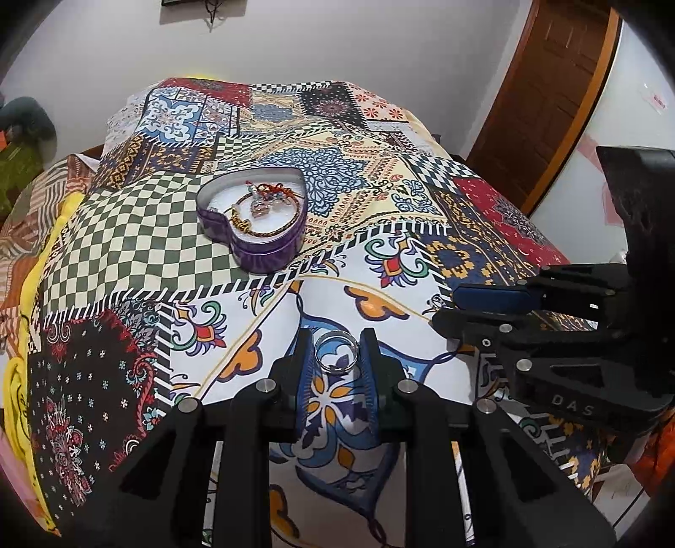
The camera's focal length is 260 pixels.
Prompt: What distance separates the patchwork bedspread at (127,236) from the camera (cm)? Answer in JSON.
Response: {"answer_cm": 17.4}

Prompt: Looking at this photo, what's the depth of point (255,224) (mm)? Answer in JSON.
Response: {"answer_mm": 198}

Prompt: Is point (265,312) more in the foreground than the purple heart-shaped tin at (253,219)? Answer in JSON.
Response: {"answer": true}

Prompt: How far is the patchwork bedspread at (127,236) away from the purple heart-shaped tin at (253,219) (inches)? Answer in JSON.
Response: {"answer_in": 4.9}

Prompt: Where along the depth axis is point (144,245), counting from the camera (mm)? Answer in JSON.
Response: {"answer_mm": 180}

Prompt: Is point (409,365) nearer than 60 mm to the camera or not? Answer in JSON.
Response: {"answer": false}

